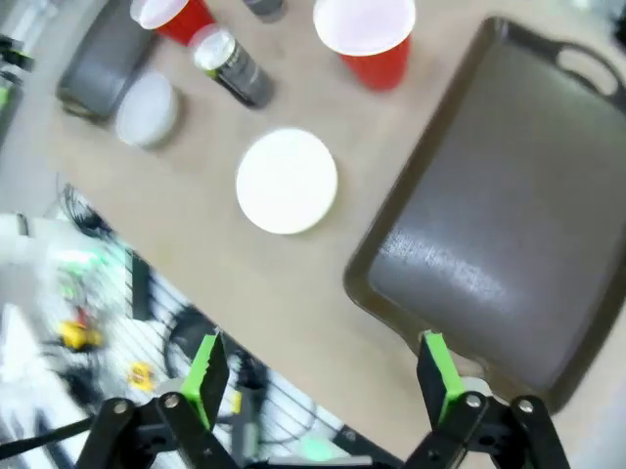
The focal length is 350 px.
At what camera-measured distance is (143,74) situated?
0.533 m

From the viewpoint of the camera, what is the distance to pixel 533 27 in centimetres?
33.4

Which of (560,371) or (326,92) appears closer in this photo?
(560,371)

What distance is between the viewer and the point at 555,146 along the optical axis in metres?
0.321

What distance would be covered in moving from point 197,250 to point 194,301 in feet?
0.229

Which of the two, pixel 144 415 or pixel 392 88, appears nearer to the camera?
pixel 144 415

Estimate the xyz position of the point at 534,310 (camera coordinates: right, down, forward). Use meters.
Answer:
(0.232, 0.072, 0.319)

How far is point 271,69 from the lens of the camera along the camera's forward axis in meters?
0.446

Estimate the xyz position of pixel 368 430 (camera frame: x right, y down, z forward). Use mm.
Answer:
(63, 219, 370)

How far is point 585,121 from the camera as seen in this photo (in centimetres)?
30.9

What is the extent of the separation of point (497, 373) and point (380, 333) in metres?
0.139

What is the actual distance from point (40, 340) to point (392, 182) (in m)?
1.020

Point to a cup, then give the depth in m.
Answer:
(364, 33), 0.294 m

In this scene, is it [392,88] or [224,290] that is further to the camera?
[224,290]

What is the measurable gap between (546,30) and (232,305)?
1.807 feet

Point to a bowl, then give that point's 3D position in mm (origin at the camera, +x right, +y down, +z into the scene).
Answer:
(286, 180), at (-30, -66, 376)

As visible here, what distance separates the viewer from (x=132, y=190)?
1.701 ft

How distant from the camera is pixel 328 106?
417 mm

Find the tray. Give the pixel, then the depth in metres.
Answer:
(509, 216), 0.336 metres

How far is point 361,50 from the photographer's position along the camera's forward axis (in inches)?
11.51
